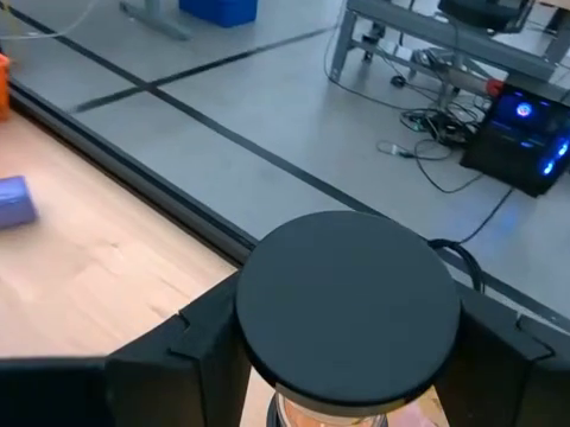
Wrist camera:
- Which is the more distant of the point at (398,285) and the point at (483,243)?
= point at (483,243)
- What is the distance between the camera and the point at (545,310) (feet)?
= 5
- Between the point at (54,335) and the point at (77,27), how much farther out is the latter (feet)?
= 8
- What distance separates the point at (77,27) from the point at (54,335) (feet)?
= 10
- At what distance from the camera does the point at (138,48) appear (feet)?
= 8
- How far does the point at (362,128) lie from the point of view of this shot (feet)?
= 7
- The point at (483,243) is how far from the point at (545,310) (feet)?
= 1
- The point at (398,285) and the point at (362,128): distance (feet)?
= 7
